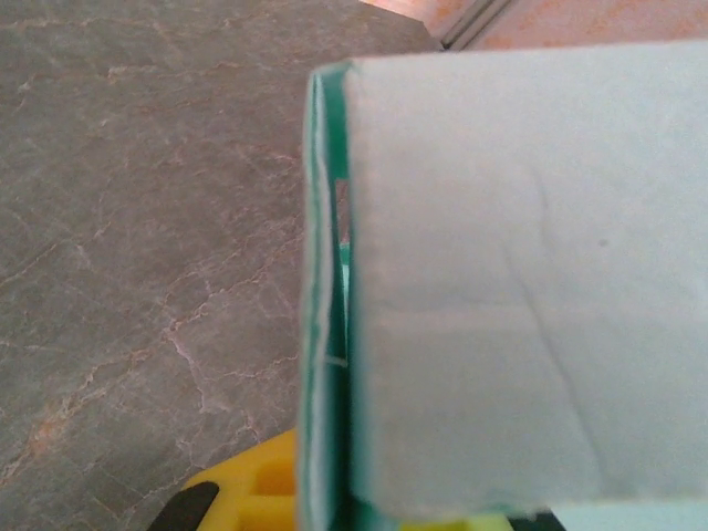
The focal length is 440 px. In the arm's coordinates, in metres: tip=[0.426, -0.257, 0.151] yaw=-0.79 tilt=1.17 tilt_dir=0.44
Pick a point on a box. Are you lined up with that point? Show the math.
Box: at (520, 288)
Where the gripper would land if lowered vertically: (354, 427)
Error right in the picture ~ -0.012 m (measured in the arm's xy plane; from this camera angle, the point appears right of the landing spot)
Error up in the picture ~ 0.005 m
Picture right, in the arm's axes = (cos(yaw), sin(yaw)) = (cos(-0.79), sin(-0.79)) = (0.704, -0.710)
Picture up, in the arm's axes = (-sin(yaw), cos(yaw)) = (0.710, 0.704)
Move = error right * picture right + error up * picture up = -0.012 * (0.704, -0.710) + 0.005 * (0.710, 0.704) = (-0.005, 0.012) m
New position = tip + move = (0.426, -0.257) + (-0.005, 0.012) = (0.421, -0.245) m
Distance to move = sqrt((-0.005)**2 + 0.012**2) = 0.013 m
Lined up (within 0.02 m)? 0.013 < 0.02, so yes
